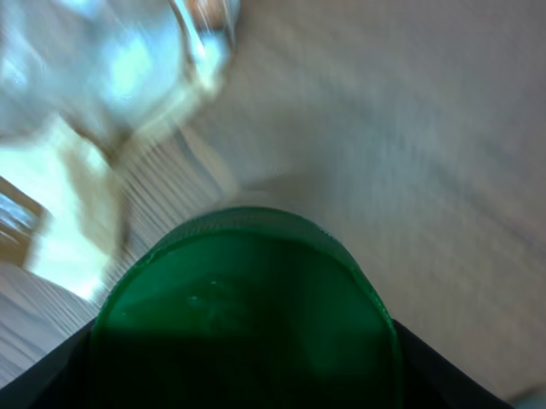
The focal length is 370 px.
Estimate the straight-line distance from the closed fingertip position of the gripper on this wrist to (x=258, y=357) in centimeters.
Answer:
2.4

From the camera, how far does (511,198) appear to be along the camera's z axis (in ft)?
0.708

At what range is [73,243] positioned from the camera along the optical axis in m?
0.213

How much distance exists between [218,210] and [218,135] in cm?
4.5

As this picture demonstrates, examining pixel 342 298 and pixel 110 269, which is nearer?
pixel 342 298

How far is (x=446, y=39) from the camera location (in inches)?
8.15

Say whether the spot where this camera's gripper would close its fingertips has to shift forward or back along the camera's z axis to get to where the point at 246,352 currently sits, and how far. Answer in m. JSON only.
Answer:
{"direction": "back", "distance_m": 0.024}

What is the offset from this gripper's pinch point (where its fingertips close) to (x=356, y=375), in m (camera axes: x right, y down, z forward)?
(0.021, -0.001, -0.023)

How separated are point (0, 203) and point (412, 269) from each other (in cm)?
23.7

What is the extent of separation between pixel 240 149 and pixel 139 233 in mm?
83

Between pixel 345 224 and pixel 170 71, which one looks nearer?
pixel 170 71

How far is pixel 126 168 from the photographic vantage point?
22.5cm

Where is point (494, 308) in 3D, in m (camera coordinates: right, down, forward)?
(0.131, 0.062, 0.224)

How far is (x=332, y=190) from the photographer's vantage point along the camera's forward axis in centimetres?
22.0

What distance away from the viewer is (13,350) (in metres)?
0.243

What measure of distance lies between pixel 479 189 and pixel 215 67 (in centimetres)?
16.6

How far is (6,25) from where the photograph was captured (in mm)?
214

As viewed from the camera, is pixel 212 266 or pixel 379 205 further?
pixel 379 205

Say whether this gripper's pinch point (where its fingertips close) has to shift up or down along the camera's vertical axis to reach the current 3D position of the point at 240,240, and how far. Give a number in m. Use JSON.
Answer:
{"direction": "up", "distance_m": 0.028}

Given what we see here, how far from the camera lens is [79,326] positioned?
23.8 centimetres

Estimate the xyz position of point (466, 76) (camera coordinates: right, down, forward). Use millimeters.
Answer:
(108, -71, 209)

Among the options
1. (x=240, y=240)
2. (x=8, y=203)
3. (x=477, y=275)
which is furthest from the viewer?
(x=477, y=275)

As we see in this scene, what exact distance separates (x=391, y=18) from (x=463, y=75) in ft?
0.167

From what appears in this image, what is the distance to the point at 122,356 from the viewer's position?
0.235 feet

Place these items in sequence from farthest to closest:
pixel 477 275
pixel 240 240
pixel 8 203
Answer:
pixel 477 275
pixel 8 203
pixel 240 240

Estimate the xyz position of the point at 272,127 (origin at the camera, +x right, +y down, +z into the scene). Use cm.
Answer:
(-0.1, -4.5, 21.7)
